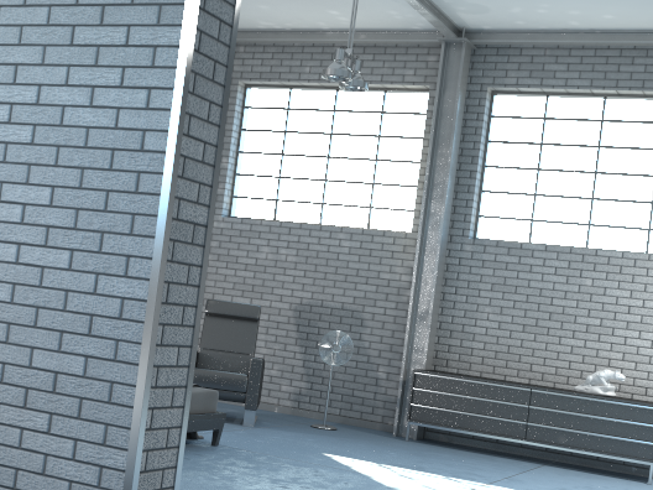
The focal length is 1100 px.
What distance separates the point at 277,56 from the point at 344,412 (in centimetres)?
388

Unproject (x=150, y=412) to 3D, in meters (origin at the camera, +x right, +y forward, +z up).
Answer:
(-0.60, 3.67, -0.57)

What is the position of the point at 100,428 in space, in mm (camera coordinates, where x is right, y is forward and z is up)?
(-766, 3674, -624)

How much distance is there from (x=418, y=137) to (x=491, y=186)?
3.05 feet

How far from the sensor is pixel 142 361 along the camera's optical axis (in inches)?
143

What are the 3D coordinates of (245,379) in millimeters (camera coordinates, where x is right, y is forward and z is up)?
(-729, 9797, -1207)

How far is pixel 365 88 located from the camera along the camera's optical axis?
990cm

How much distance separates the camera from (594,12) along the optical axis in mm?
9790

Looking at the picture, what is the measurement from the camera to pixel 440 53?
35.5 feet

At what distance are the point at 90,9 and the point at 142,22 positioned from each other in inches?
9.1

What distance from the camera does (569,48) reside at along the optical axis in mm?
10626

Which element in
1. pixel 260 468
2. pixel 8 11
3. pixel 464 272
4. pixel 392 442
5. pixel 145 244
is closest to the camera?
pixel 145 244

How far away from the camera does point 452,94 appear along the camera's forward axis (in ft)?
35.5

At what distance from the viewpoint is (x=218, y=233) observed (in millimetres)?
11972

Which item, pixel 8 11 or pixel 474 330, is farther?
pixel 474 330

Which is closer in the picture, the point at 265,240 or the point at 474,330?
the point at 474,330

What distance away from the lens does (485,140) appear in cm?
1101

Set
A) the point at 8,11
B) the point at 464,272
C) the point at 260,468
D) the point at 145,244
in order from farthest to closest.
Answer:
the point at 464,272
the point at 260,468
the point at 8,11
the point at 145,244

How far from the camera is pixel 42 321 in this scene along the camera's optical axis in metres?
3.82

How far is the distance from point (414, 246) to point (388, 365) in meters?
1.22

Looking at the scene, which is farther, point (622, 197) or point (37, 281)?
point (622, 197)

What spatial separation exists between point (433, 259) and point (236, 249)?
231 cm

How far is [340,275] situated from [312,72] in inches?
86.3
